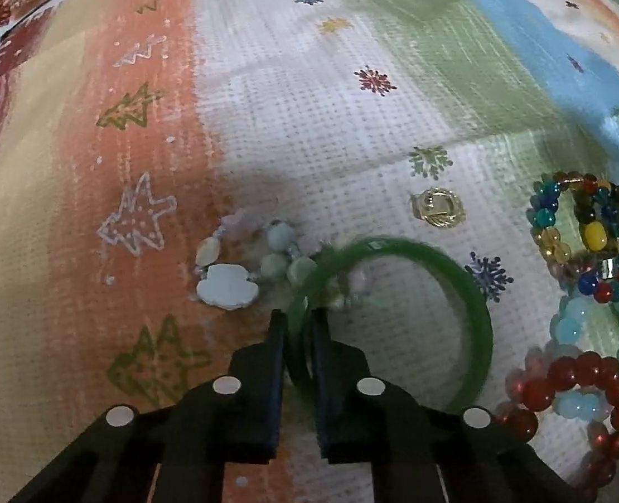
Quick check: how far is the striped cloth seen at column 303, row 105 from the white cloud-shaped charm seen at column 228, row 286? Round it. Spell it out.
nine centimetres
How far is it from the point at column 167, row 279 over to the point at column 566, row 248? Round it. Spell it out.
seventeen centimetres
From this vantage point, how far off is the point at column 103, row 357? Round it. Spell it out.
eleven centimetres
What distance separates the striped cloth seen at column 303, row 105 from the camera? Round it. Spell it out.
sixteen centimetres
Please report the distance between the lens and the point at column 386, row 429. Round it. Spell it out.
six centimetres
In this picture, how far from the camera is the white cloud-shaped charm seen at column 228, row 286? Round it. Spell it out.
twelve centimetres
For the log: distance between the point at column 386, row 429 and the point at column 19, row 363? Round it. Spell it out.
fifteen centimetres
